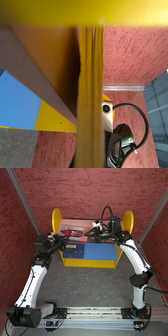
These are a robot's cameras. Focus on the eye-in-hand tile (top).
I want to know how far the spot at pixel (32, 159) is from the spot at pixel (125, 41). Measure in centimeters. 94.4 cm
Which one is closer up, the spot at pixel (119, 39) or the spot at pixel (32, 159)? the spot at pixel (119, 39)
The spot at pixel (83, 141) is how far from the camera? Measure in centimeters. 6.6 cm
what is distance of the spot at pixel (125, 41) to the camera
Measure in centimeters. 45.5 cm
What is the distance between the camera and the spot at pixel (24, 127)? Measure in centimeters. 40.8 cm
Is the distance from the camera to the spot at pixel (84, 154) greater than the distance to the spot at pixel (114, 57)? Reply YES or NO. NO
